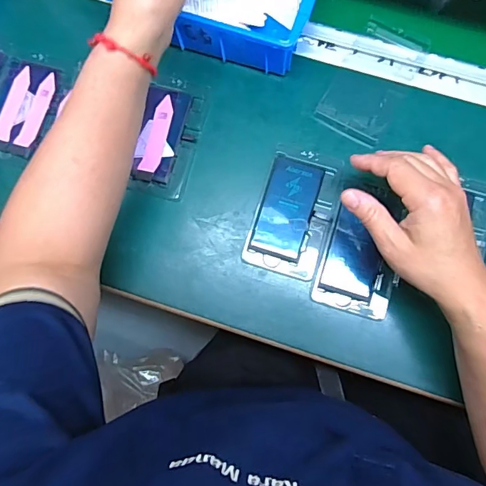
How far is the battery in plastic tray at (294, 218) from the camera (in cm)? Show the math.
Opposite edges: (310, 161), (274, 272)
Real span ≈ 11.9 cm
Span in pixels = √((310 − 274)² + (272 − 161)²) = 117 px
Focal length ≈ 440 px
Depth = focal length × real span ÷ span in pixels = 440 × 11.9 ÷ 117 = 44.8 cm
